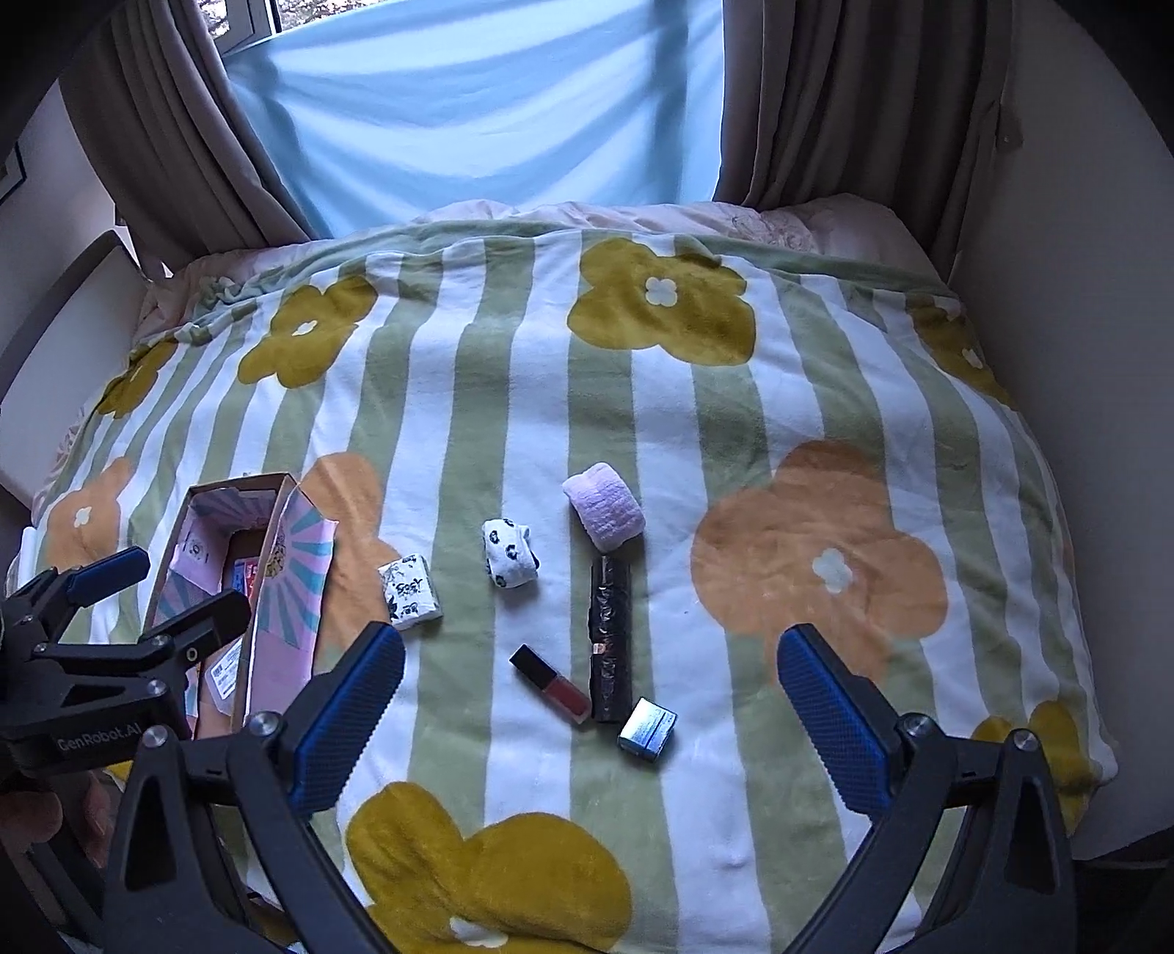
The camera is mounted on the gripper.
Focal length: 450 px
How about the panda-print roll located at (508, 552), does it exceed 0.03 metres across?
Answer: Yes.
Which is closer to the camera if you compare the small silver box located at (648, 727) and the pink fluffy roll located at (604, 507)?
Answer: The small silver box is closer to the camera.
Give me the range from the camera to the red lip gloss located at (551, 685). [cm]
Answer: Maybe 35.6 centimetres.
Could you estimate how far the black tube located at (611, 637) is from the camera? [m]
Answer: It's about 0.366 metres away.
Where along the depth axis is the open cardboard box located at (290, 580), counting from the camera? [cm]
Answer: Approximately 35.4 centimetres.
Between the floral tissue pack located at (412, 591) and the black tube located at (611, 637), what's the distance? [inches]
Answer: ~7.3 inches
